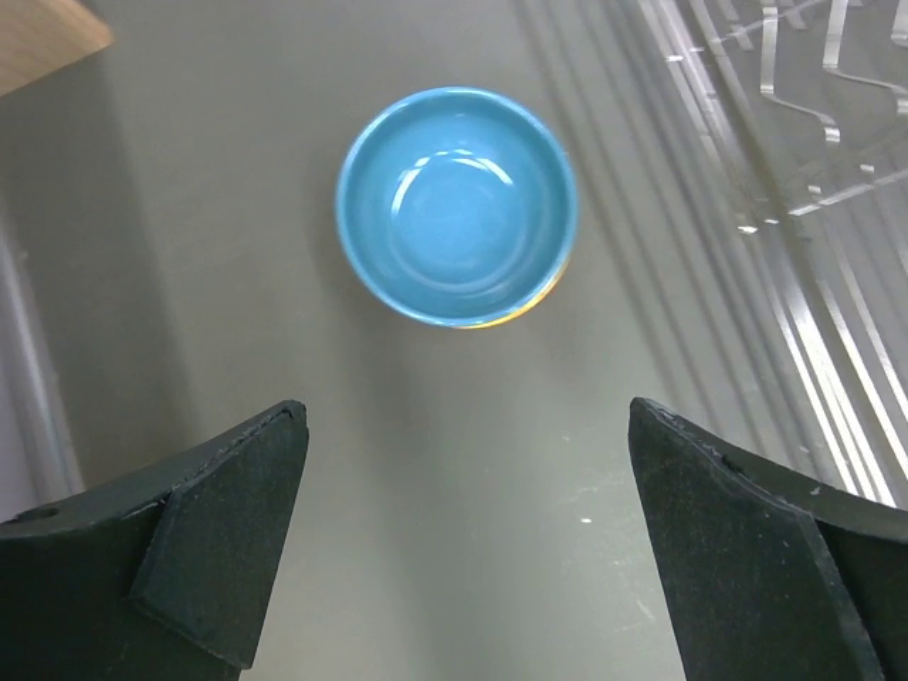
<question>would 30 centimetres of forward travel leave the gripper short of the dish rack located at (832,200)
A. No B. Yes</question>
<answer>A</answer>
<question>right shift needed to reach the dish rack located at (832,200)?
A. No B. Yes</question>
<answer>B</answer>
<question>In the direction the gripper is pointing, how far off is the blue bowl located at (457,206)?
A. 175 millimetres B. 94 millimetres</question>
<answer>A</answer>
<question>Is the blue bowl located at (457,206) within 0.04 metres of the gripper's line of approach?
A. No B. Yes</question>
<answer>A</answer>
